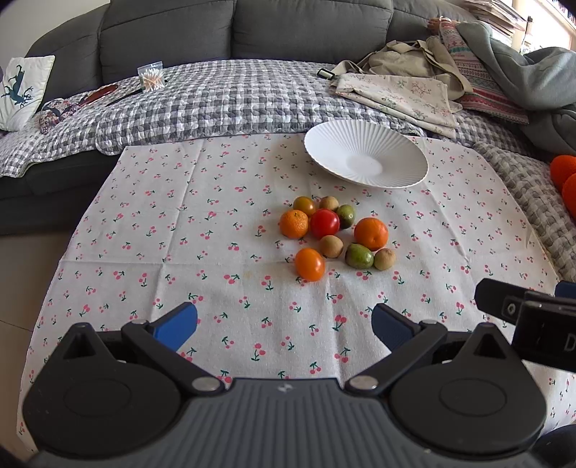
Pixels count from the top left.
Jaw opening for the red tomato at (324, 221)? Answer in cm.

3.8 cm

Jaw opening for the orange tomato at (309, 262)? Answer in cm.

3.6 cm

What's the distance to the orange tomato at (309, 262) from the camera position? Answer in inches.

11.5 in

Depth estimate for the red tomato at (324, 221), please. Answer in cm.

32.8 cm

